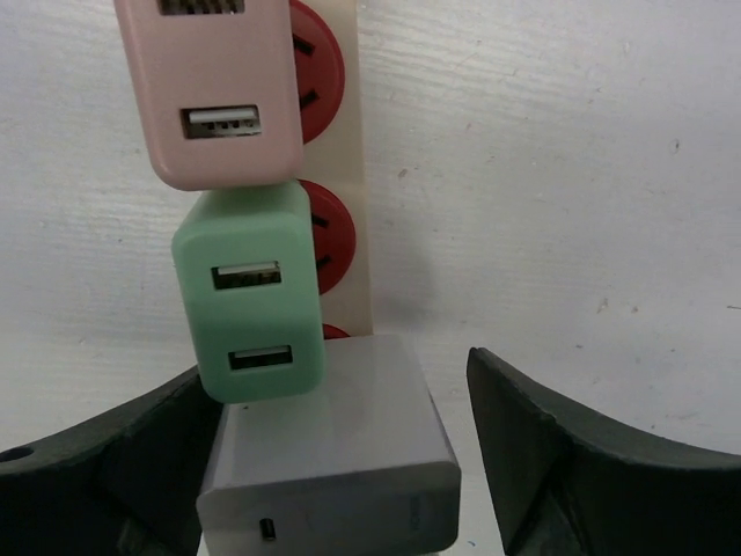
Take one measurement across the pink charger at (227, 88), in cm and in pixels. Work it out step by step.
Actual size ≈ 2.7 cm
Edge pixels: (136, 98), (295, 81)
Apparent size = √((295 - 136)² + (98 - 81)²) = 160 px
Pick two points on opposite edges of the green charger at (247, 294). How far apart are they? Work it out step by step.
Actual size ≈ 2.6 cm
Edge pixels: (183, 302), (316, 286)
Apparent size = √((316 - 183)² + (302 - 286)²) = 134 px
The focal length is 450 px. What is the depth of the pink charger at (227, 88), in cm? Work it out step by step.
Depth = focal length × actual size / apparent size = 450 × 2.7 / 160 = 7.6 cm
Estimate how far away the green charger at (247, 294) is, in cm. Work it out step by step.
Depth = focal length × actual size / apparent size = 450 × 2.6 / 134 = 8.7 cm
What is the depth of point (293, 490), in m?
0.091
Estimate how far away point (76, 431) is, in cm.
8.5
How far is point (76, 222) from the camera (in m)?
0.153
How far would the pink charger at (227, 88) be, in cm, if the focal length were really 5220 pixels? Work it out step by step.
Depth = focal length × actual size / apparent size = 5220 × 2.7 / 160 = 88.1 cm
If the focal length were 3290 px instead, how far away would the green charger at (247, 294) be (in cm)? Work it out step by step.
Depth = focal length × actual size / apparent size = 3290 × 2.6 / 134 = 63.8 cm
